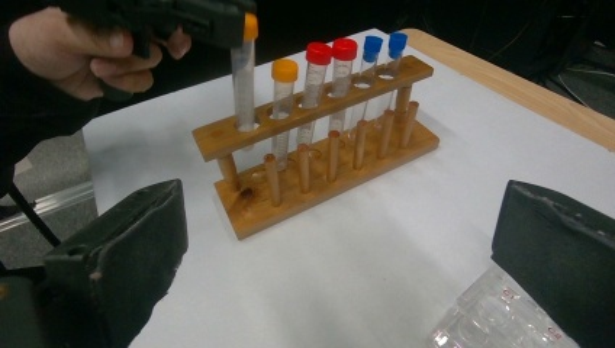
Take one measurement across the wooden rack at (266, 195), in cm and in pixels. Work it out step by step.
Real size ≈ 22.8 cm
Opposite edges: (214, 185), (410, 101)
Apparent size = sqrt((410 - 214)^2 + (185 - 101)^2) = 213 px
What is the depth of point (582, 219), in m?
0.063
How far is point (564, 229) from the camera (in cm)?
6.5
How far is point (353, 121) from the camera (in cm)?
33.5
